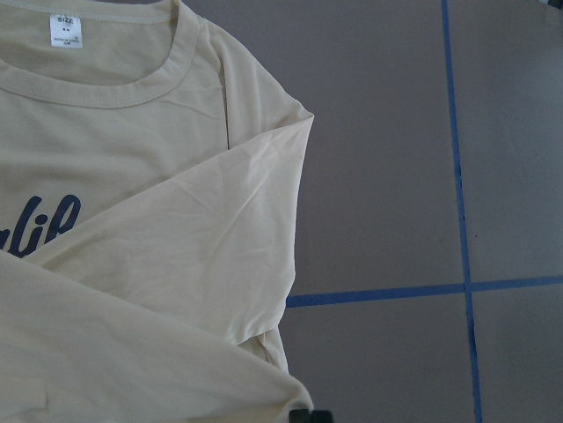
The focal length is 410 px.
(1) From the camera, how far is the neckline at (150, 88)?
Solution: The neckline at (150, 88) sits about 32.5 centimetres away.
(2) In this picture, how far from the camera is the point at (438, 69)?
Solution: Looks like 48.1 centimetres.
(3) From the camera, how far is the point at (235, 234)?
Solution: 33.1 centimetres, roughly.
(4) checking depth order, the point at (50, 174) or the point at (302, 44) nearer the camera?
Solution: The point at (50, 174) sits closer.
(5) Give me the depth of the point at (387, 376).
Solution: About 39.1 centimetres.
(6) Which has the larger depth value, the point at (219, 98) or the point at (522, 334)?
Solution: It's the point at (522, 334).
